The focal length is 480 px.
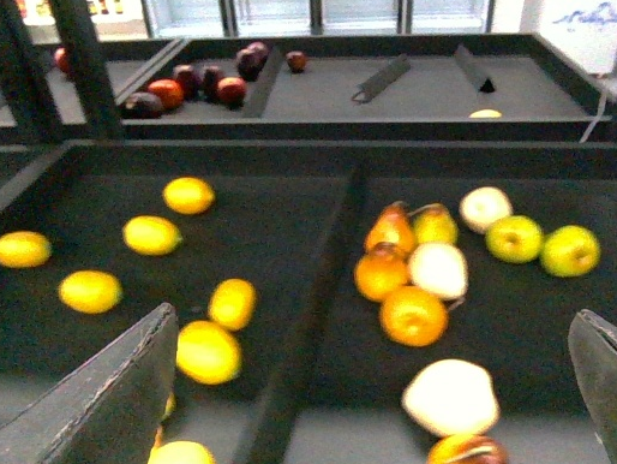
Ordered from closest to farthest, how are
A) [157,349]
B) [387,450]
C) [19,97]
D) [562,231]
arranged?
[157,349]
[387,450]
[562,231]
[19,97]

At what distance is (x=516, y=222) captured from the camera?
0.709m

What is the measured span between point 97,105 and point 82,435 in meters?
1.065

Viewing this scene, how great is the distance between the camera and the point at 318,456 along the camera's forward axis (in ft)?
1.627

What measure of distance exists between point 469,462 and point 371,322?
268 mm

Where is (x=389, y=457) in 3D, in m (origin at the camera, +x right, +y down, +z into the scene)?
(0.082, 0.227, 0.484)

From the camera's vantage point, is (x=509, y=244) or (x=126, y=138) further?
(x=126, y=138)

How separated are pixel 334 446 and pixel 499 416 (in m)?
0.179

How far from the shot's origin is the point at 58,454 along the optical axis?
0.215 ft

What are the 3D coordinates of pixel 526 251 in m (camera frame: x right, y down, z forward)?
(0.325, 0.029, 0.696)

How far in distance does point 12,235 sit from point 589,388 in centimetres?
88.9

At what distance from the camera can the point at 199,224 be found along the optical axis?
859 mm

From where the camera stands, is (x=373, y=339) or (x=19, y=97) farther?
(x=19, y=97)

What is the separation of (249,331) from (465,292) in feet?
1.013

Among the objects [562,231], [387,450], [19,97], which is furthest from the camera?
[19,97]

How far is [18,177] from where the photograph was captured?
911 millimetres

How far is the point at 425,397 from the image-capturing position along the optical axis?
483 mm

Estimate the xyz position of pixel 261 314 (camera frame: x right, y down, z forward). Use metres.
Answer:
(-0.066, 0.114, 0.676)

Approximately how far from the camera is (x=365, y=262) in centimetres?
68.1

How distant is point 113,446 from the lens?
79 mm

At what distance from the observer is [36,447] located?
0.213 ft

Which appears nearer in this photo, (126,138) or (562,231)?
(562,231)
